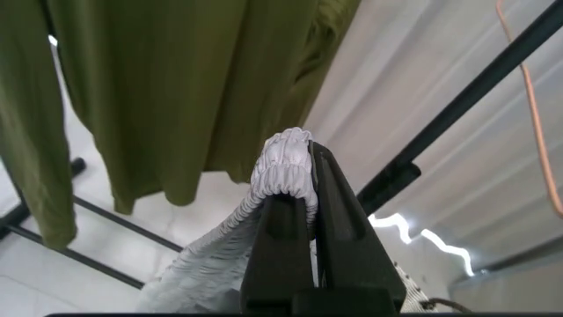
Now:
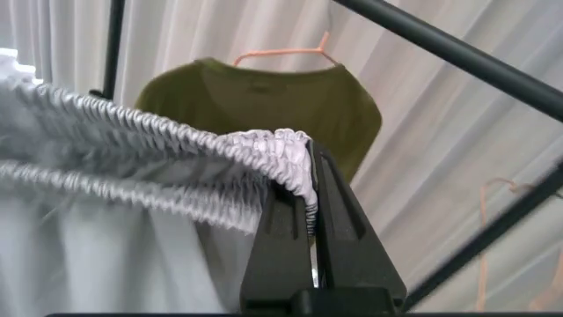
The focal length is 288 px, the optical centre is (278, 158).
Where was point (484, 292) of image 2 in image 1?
[456, 151]
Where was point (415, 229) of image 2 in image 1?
[394, 97]
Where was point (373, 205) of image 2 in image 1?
[350, 76]
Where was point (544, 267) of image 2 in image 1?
[517, 117]
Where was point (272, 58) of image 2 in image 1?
out of view
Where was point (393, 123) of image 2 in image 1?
out of view
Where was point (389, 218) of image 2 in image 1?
[367, 89]
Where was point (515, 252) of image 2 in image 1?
[493, 106]
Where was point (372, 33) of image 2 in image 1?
out of view
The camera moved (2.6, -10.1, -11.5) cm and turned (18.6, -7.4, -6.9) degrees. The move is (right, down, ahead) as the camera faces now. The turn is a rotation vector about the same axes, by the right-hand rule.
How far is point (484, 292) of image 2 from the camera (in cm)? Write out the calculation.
In image 1: (456, 151)
Lens distortion: small
Without the rotation = (456, 151) rotated by (-18.6, 7.4, 6.9) degrees = (519, 280)
Shift in x = 519 − 484 = 35 px
Pixels from centre = 519 − 278 = 241 px
Depth = (focal length × move right − pixels from centre × move ahead) ÷ shift = (288 × 2.6 − 241 × (-11.5)) ÷ 35 = (748.8 − (-2771.5)) ÷ 35 = 3520.3 ÷ 35 = 100.6 cm
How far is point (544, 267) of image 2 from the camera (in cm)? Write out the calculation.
In image 1: (517, 117)
Lens distortion: small
Without the rotation = (517, 117) rotated by (-18.6, 7.4, 6.9) degrees = (593, 249)
Shift in x = 593 − 544 = 49 px
Pixels from centre = 593 − 278 = 315 px
Depth = (focal length × move right − pixels from centre × move ahead) ÷ shift = (288 × 2.6 − 315 × (-11.5)) ÷ 49 = (748.8 − (-3622.5)) ÷ 49 = 4371.3 ÷ 49 = 89.2 cm
